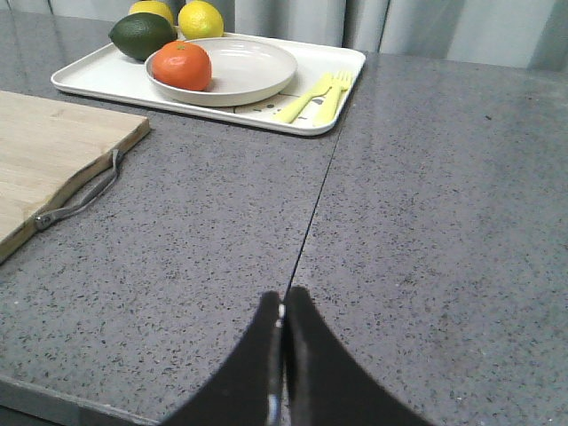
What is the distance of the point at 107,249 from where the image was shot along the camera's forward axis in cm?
34.5

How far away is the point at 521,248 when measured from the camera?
0.359 meters

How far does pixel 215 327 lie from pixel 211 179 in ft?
0.555

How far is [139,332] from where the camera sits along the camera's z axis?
0.287 metres

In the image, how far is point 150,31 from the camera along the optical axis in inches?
24.03

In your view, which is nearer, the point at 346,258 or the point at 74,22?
the point at 346,258

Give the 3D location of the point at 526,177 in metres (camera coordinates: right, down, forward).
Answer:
(0.245, -0.026, 0.440)

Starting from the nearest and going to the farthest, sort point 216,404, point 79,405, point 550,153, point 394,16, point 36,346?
point 216,404
point 79,405
point 36,346
point 550,153
point 394,16

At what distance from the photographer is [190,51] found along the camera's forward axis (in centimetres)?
52.6

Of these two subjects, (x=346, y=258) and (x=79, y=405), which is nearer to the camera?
(x=79, y=405)

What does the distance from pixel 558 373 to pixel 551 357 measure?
0.037 ft

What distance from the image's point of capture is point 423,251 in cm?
35.2

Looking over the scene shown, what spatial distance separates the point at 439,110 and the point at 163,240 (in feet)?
1.262

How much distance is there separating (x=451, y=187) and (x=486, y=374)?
0.198 meters

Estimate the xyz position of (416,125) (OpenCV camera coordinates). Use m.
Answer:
(0.160, -0.091, 0.520)

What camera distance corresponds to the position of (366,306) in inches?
12.10

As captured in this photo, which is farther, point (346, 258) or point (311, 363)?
point (346, 258)

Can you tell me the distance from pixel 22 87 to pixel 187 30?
0.787 feet

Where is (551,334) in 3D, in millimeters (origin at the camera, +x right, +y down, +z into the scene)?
(181, 88, 294)

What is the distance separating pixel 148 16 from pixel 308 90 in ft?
0.823

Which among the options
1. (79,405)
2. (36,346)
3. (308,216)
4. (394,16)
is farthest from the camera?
(394,16)

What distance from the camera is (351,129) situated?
510 millimetres

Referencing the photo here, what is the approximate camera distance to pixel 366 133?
503mm
